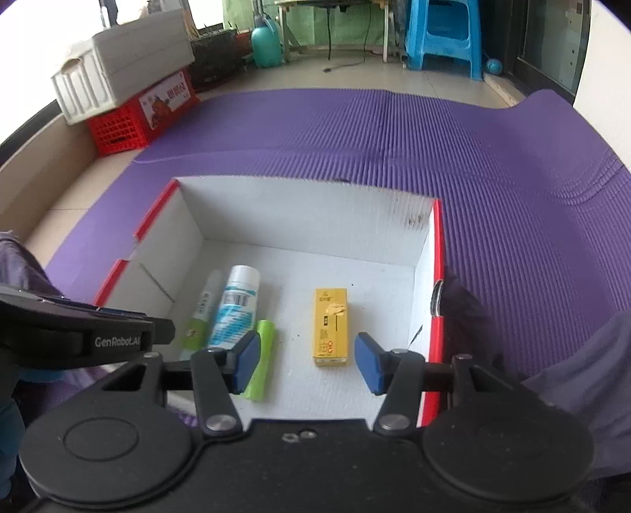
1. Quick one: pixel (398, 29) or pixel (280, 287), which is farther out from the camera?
pixel (398, 29)
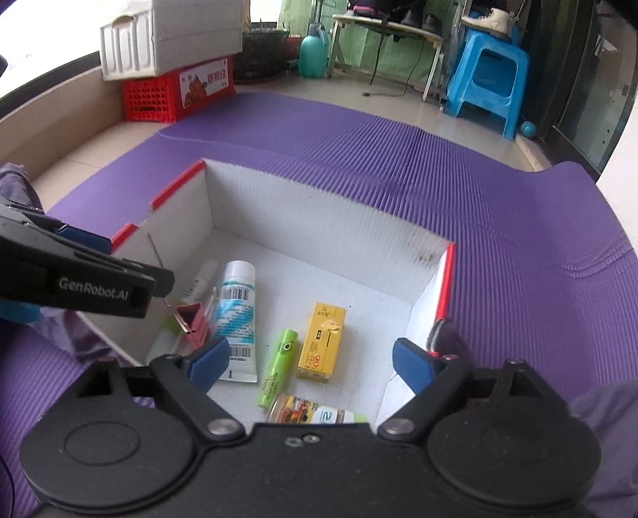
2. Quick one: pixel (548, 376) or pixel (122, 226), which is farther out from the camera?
pixel (122, 226)
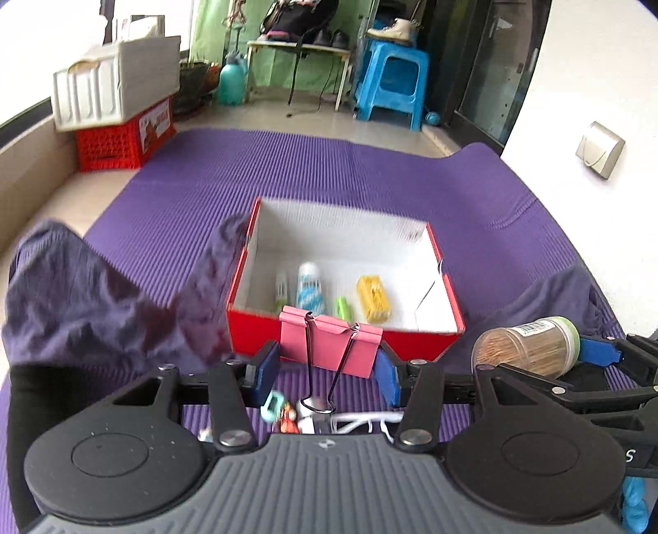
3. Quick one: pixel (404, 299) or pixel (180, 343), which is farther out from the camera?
pixel (404, 299)
